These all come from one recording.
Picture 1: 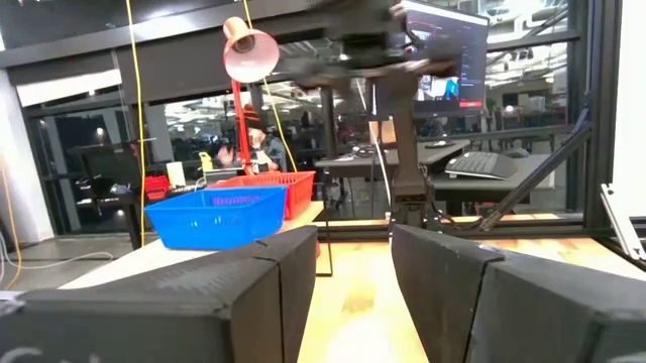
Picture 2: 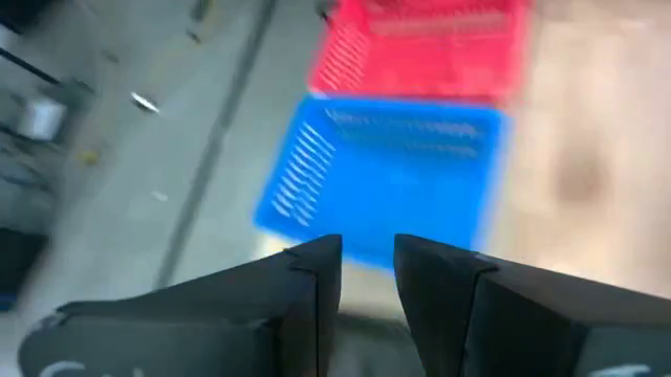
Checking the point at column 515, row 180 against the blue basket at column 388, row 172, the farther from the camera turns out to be the blue basket at column 388, row 172.
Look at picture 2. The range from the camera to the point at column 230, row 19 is 207 cm.
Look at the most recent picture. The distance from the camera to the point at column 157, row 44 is 233 cm.
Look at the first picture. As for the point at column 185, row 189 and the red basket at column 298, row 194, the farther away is the point at column 185, row 189.
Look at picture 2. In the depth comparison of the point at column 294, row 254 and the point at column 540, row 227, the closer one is the point at column 294, row 254.
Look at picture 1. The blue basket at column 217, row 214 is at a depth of 39 cm.
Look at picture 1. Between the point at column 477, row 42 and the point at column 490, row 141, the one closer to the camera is the point at column 477, row 42.
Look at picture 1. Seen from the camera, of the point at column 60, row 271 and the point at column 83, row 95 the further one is the point at column 83, row 95.
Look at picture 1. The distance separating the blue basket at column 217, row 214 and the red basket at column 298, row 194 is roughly 18 cm.
